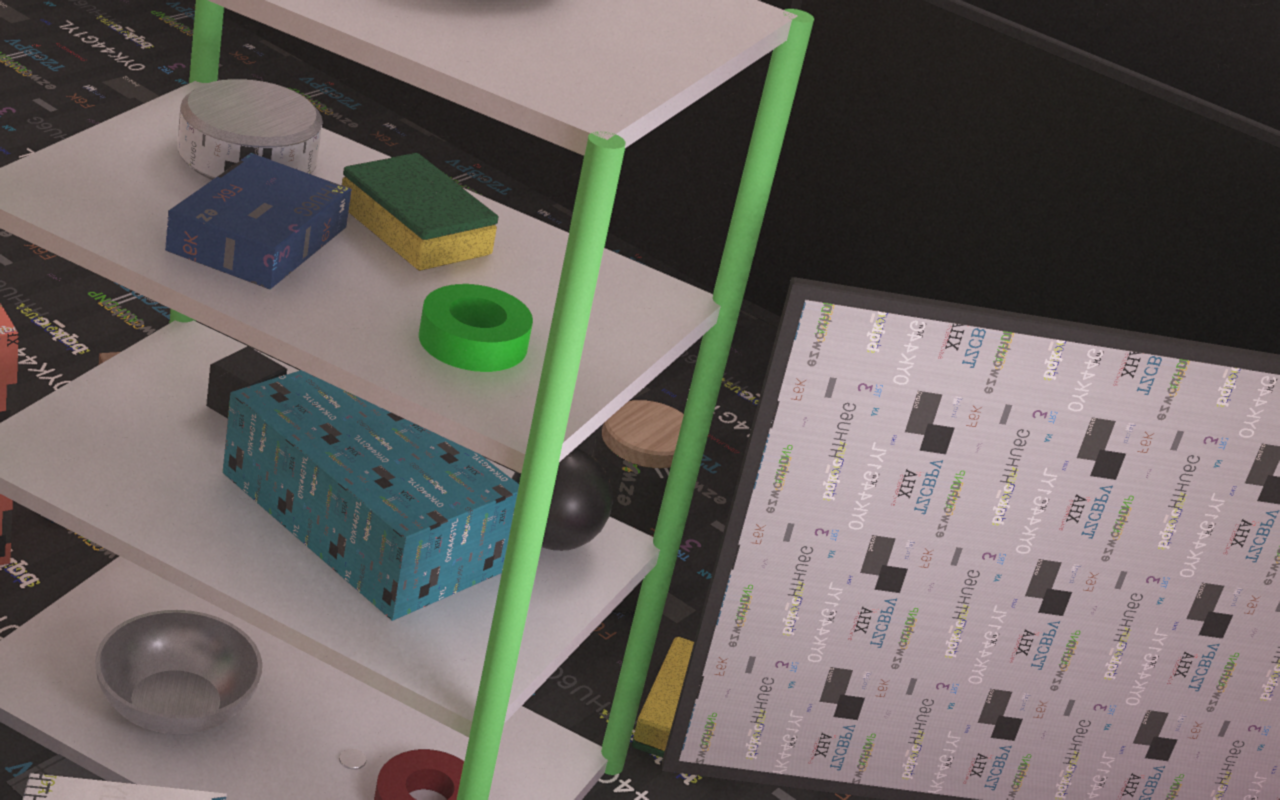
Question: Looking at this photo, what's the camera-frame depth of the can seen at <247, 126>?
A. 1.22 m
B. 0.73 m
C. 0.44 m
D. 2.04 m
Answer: A. 1.22 m

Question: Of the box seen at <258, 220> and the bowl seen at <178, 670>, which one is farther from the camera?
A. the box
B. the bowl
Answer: B. the bowl

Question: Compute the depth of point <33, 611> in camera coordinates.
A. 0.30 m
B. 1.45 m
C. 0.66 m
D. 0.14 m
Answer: B. 1.45 m

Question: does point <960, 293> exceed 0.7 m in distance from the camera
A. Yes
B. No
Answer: A. Yes

